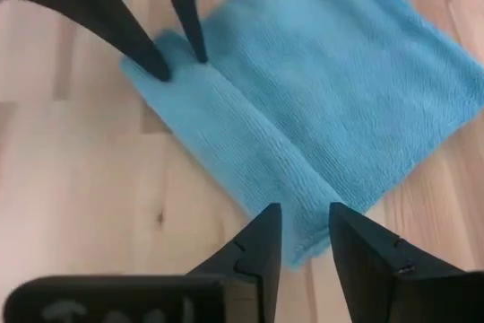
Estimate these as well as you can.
Are my finger tips less than 4 centimeters off from the blue towel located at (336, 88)? Answer: no
